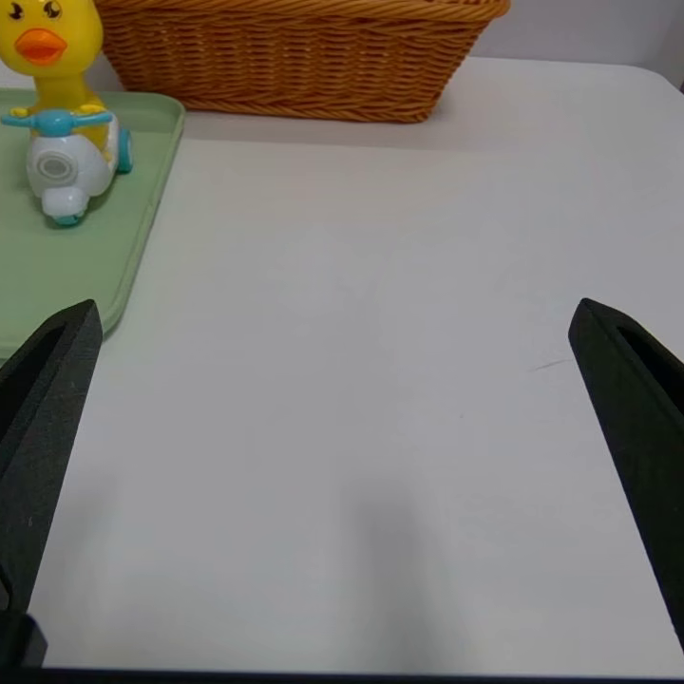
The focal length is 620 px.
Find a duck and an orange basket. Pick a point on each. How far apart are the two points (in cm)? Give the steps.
Duck: at (45, 29), depth: about 28.1 cm
Orange basket: at (353, 60), depth: about 40.6 cm
Offset across the image: about 16.2 cm
Depth offset = 40.6 - 28.1 = 12.5 cm
Distance = sqrt(offset across the image^2 + depth offset^2) = sqrt(16.2^2 + 12.5^2) = 20.5 cm
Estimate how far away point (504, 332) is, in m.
0.28
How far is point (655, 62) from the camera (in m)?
0.58
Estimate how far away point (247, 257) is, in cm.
32.0
